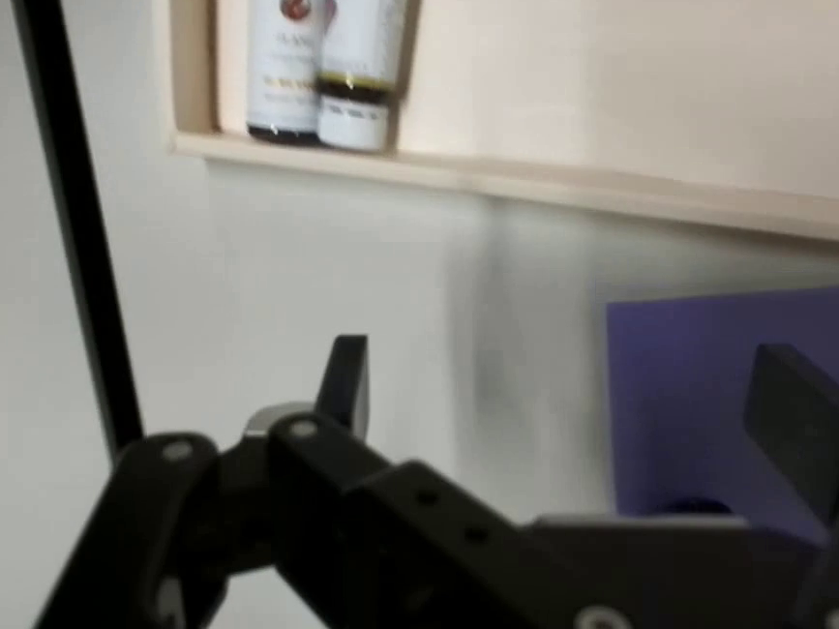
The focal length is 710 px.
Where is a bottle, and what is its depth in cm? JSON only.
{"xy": [277, 27], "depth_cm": 22.0}
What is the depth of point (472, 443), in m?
0.270
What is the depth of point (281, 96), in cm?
22.9
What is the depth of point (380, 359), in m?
0.267
